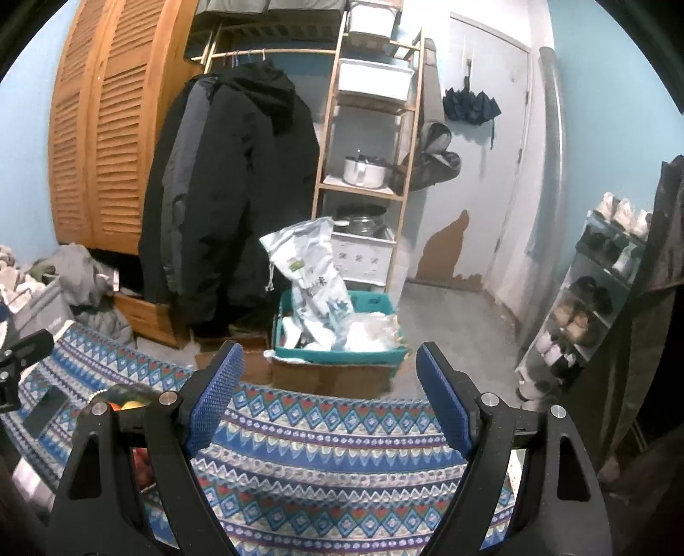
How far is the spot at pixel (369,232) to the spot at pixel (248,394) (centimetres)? 68.4cm
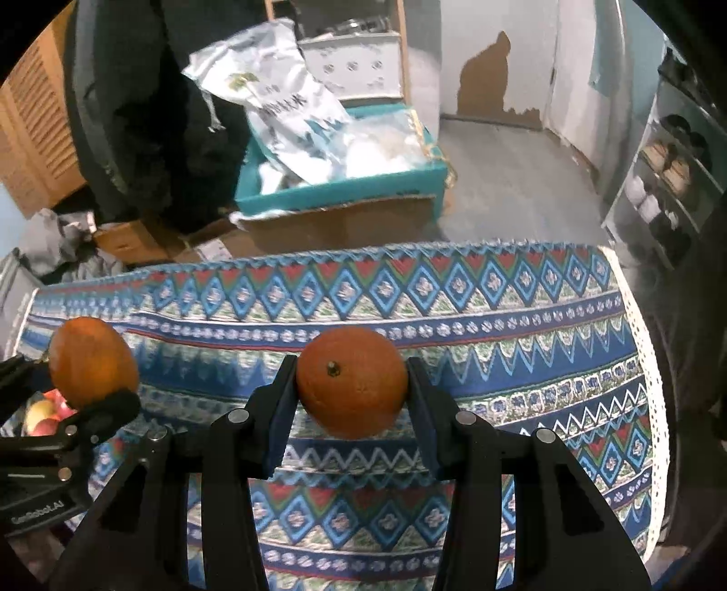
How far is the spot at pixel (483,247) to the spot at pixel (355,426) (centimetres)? 23.5cm
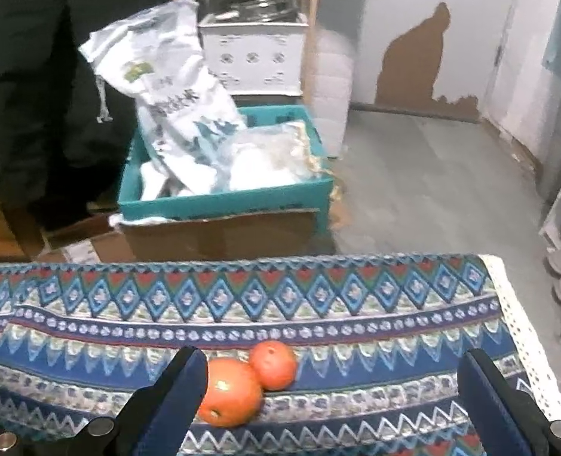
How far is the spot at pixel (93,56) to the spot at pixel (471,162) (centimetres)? 137.9cm
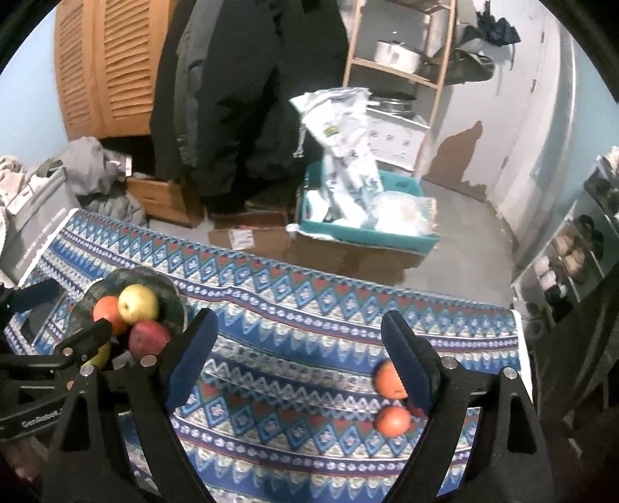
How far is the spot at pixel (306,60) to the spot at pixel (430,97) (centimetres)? 60.1cm
